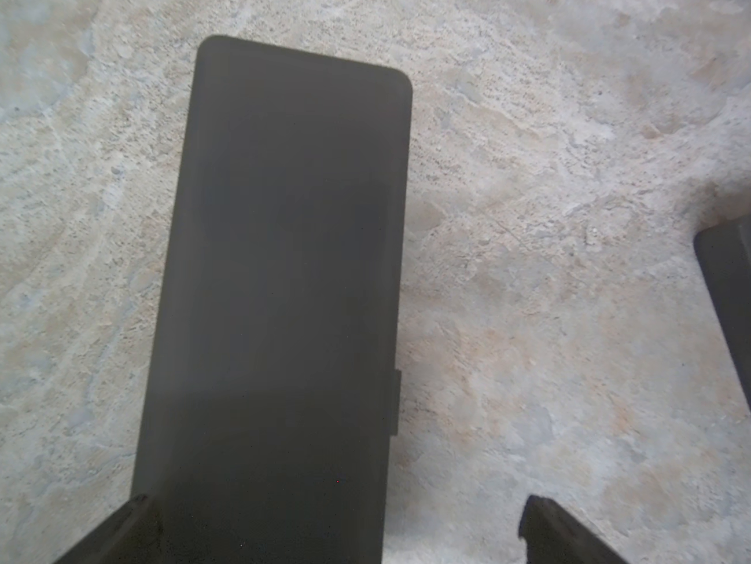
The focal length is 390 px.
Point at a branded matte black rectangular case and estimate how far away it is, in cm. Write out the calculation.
Position in the image: (269, 422)
Edges: (156, 325), (395, 349)
Size in pixels = √((395 - 156)² + (349 - 325)²) = 240 px
Real size ≈ 6.7 cm
Depth = focal length · real size / size in pixels = 390 · 6.7 / 240 = 10.9 cm
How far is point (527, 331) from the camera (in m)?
0.144
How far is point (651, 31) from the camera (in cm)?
16.9
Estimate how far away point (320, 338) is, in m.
0.111
